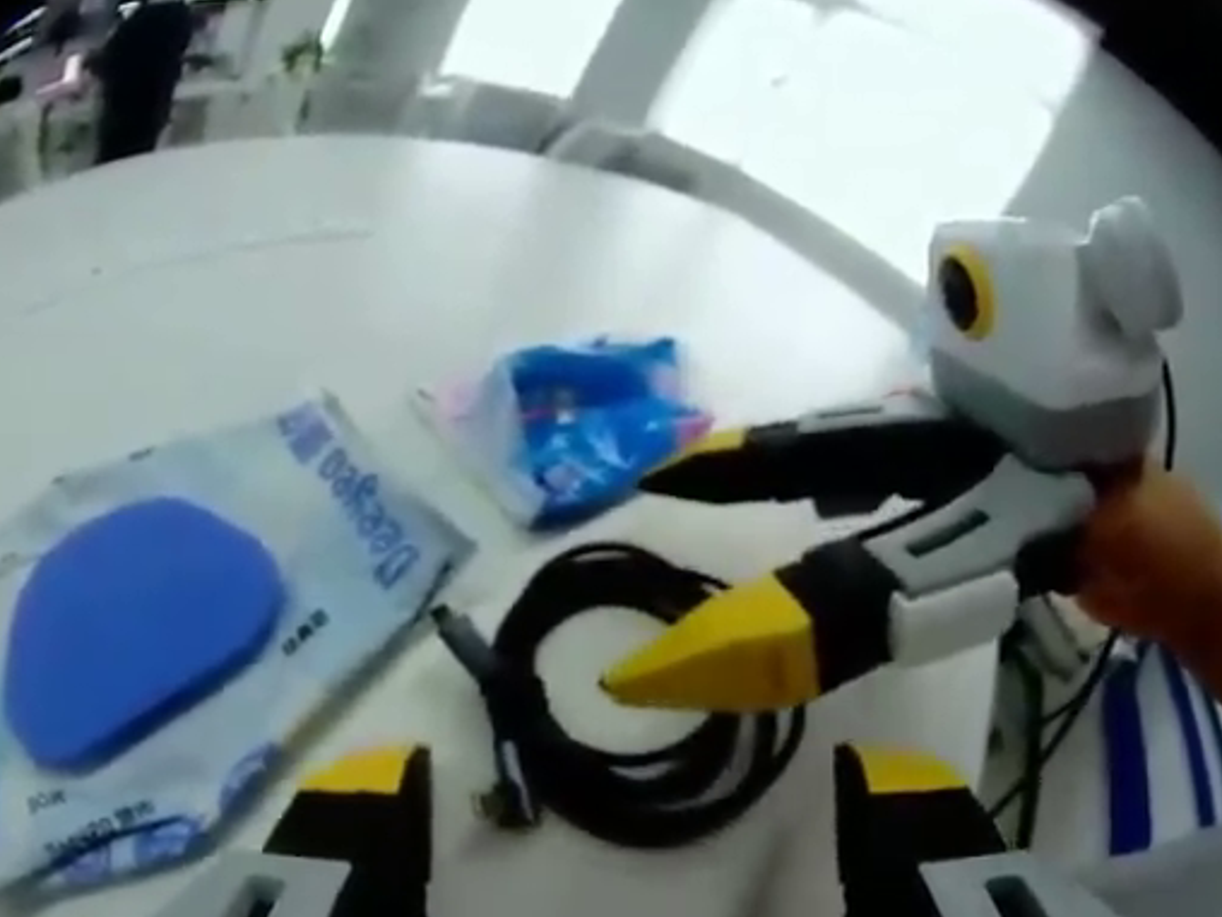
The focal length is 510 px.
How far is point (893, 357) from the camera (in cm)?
88.2
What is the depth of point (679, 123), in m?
2.008
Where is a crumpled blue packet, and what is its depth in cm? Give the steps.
Pixel: (573, 417)
Edges: (533, 347), (625, 497)
Apparent size = √((625 − 533)² + (497 − 347)²) = 176 px
Physical size ≈ 7.6 cm
Depth = focal length × physical size ÷ apparent size = 510 × 7.6 ÷ 176 = 22.0 cm
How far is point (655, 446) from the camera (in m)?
0.243
